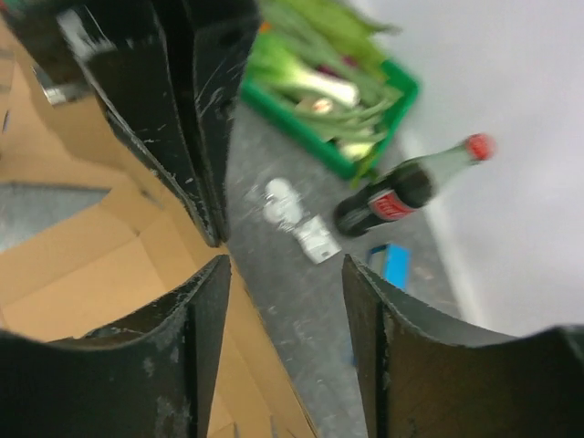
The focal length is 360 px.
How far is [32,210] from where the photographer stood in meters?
0.455

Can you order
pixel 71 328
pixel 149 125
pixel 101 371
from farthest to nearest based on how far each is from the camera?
pixel 71 328
pixel 149 125
pixel 101 371

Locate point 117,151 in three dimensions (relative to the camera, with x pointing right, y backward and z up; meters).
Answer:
(-0.245, -0.502, 0.096)

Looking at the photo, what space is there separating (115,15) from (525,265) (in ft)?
2.033

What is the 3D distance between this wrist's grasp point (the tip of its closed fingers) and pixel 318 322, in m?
0.414

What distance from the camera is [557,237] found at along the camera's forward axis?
1.609ft

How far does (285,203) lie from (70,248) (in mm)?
295

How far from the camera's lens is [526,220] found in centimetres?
52.6

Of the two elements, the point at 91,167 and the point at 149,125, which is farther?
the point at 91,167

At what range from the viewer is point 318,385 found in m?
0.513

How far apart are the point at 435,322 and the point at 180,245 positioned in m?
0.418

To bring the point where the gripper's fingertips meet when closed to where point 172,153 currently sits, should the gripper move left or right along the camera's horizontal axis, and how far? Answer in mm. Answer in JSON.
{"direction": "left", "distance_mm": 42}

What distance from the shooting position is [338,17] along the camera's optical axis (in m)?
0.573

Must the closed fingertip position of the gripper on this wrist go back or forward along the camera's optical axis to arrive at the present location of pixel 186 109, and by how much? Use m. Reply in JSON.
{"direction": "back", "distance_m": 0.024}

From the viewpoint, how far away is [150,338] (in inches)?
2.75

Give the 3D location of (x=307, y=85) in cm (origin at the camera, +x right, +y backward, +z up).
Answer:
(2.7, -54.7, 20.6)

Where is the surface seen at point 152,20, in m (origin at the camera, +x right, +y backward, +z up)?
(-0.034, -0.088, 0.050)

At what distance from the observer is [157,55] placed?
9.4 centimetres

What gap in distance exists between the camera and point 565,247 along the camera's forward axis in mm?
484

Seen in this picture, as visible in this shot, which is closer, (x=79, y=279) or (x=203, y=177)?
(x=203, y=177)

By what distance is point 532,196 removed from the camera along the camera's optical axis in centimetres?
51.2

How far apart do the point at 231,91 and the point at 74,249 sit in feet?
1.334

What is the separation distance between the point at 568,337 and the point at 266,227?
51.9cm

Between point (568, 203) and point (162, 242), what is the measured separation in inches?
21.19

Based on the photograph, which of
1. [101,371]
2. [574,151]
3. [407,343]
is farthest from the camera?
[574,151]

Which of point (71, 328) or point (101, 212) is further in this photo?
point (101, 212)

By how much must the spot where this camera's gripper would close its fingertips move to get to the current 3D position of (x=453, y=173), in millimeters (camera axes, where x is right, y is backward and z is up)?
(175, -228, 67)
